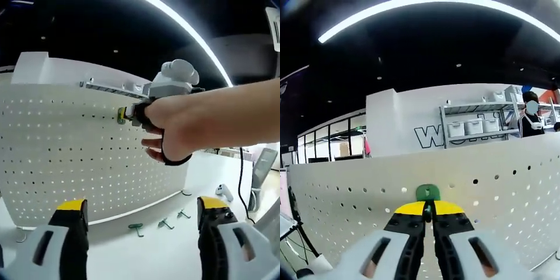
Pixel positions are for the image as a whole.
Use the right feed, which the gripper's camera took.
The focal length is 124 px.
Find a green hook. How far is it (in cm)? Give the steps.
Location: (427, 193)
Endpoints: (415, 192), (439, 191)
Span in the image = √((439 − 415)² + (192 − 191)²) = 24 px
Real span ≈ 2.4 cm
Distance = focal length × real span / span in the image = 124 × 2.4 / 24 = 12.4 cm
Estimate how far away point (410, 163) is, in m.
0.117
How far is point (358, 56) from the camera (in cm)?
151.0
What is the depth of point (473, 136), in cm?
198.4
